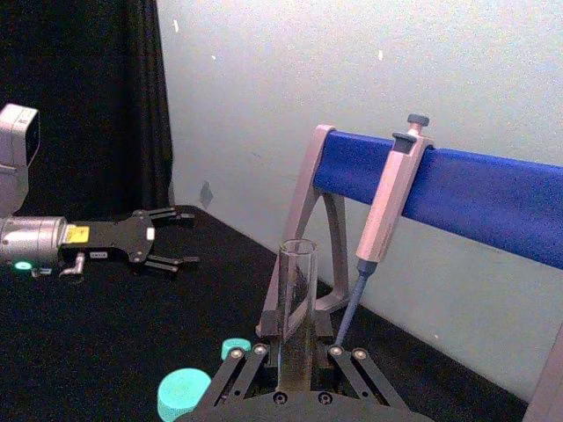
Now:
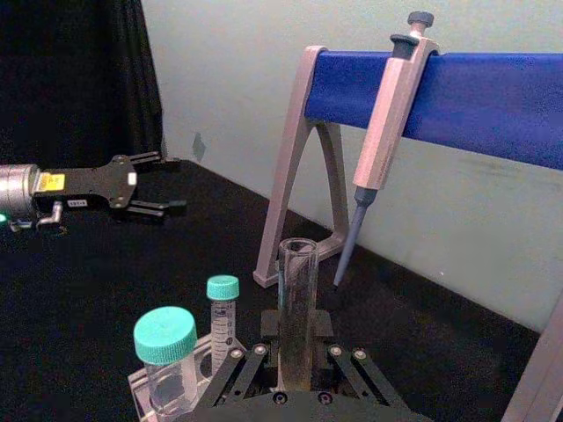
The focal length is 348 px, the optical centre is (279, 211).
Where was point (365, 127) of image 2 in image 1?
[368, 203]
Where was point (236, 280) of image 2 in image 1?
[247, 342]
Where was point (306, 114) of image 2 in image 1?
[315, 184]
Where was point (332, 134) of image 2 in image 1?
[336, 201]
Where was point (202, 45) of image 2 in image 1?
[218, 104]
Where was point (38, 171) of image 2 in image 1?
[65, 223]
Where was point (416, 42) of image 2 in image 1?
[414, 140]
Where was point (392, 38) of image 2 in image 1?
[394, 135]
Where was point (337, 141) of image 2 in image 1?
[341, 207]
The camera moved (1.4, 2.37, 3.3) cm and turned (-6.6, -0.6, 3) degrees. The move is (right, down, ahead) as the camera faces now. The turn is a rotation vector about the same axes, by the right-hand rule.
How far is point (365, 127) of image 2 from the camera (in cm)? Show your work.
Same point in image 1: (368, 203)
Lens distortion: small
Corrected for the turn = (368, 203) rotated by (6.6, 0.6, -3) degrees = (371, 158)
Disparity in y = 158 - 127 = 31 px
Pixels from centre = 158 - 211 = -53 px
Depth = (focal length * move down - pixels from centre * move ahead) / disparity = (348 * 2.37 - (-53) * 3.3) / 31 = (824.76 - (-174.9)) / 31 = 999.66 / 31 = 32.2 cm
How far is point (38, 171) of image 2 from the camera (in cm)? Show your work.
Same point in image 1: (65, 223)
Lens distortion: small
Corrected for the turn = (65, 223) rotated by (6.6, 0.6, -3) degrees = (70, 194)
Disparity in x = 70 - 38 = 32 px
Pixels from centre = 70 - 279 = -209 px
Depth = (focal length * move right - pixels from centre * move ahead) / disparity = (348 * 1.4 - (-209) * 3.3) / 32 = (487.2 - (-689.7)) / 32 = 1176.9 / 32 = 36.8 cm
